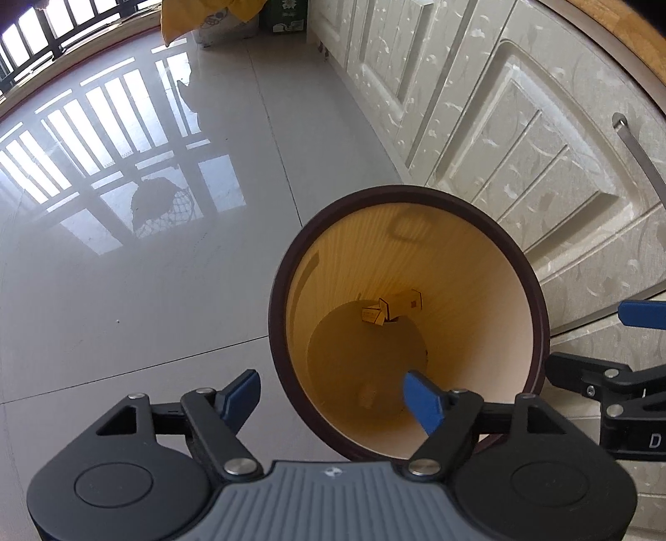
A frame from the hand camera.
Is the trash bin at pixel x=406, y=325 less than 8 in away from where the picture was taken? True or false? False.
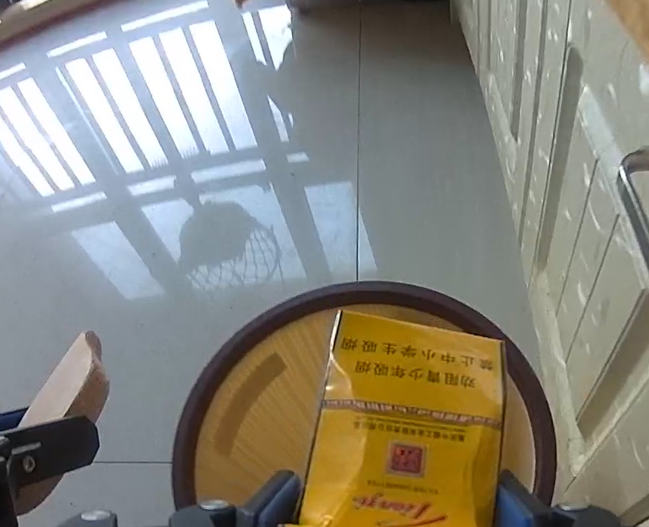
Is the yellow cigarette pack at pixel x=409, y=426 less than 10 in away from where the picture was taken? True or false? True.
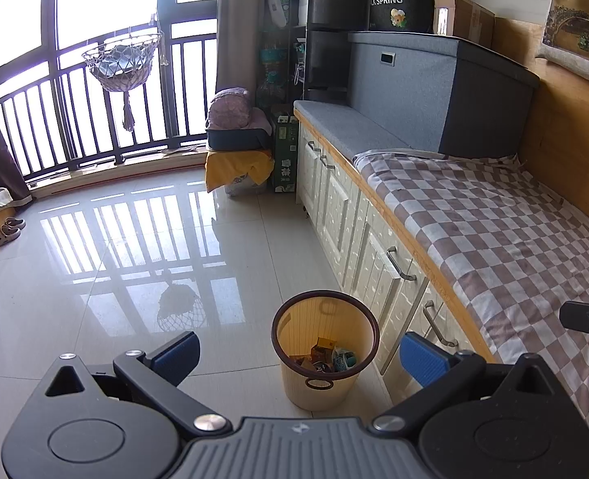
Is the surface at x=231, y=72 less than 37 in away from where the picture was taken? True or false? False.
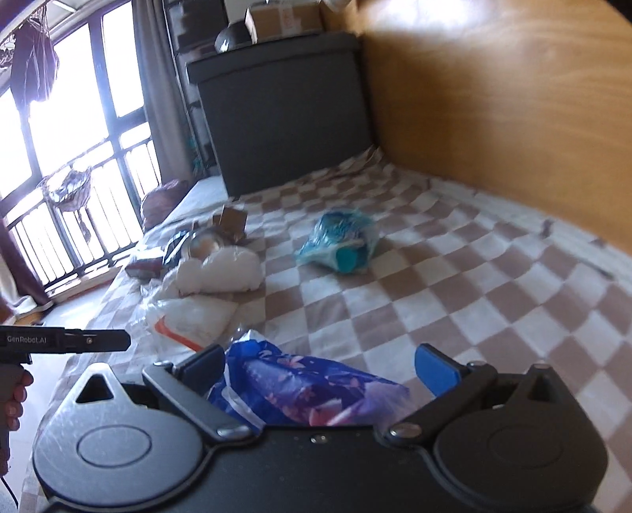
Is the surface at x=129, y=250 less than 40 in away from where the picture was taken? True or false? False.
